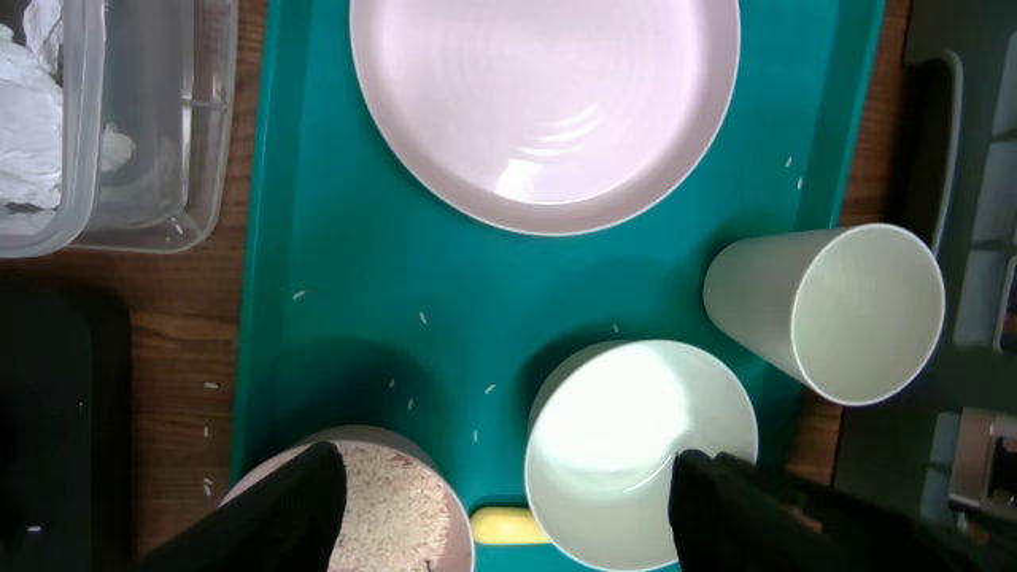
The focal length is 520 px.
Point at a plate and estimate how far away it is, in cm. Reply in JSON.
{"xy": [545, 104], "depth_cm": 26.0}
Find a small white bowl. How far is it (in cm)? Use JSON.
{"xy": [638, 453], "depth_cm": 29.1}
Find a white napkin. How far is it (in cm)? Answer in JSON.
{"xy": [32, 96], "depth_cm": 20.6}
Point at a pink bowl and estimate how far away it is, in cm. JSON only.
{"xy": [390, 509], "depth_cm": 26.3}
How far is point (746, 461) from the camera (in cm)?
26.2
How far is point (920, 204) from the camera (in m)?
0.289
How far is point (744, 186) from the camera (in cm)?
28.7
